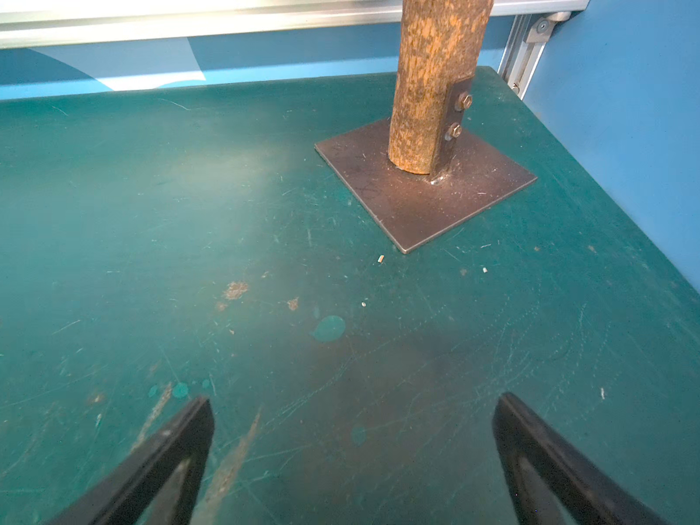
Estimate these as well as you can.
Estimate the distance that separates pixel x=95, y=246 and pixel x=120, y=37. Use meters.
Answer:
It comes to 0.247 meters.
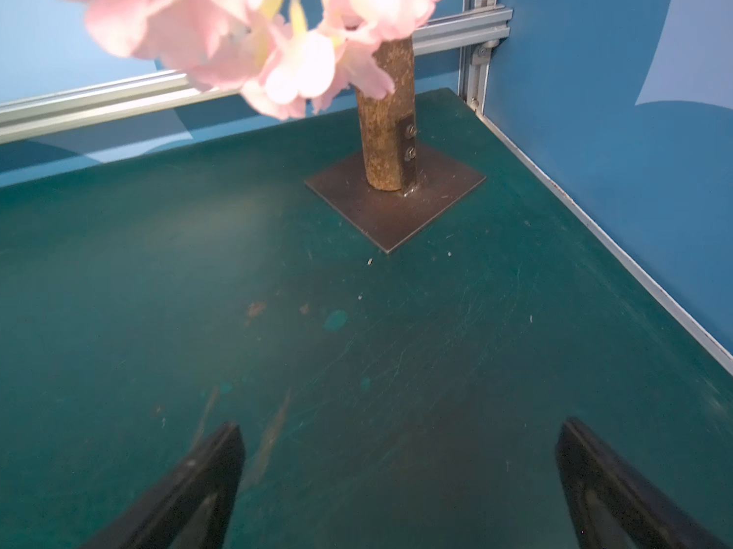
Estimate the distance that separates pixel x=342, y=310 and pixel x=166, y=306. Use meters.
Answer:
It comes to 0.153 meters.
